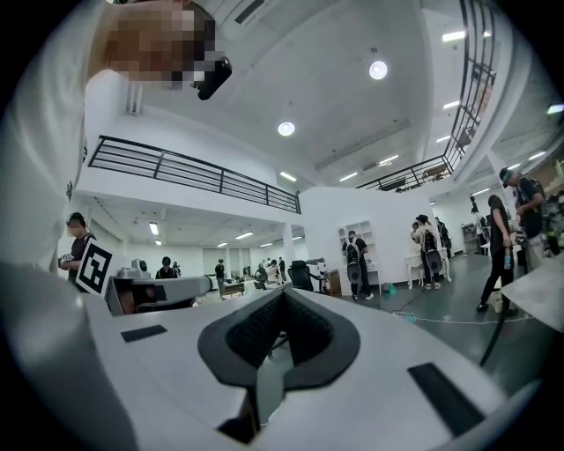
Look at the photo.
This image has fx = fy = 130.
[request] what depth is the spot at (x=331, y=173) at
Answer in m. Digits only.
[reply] 7.6
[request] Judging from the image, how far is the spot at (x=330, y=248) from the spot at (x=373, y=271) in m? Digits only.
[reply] 1.4
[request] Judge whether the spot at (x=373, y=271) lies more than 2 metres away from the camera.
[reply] Yes.
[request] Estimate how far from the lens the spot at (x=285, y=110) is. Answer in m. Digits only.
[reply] 3.8
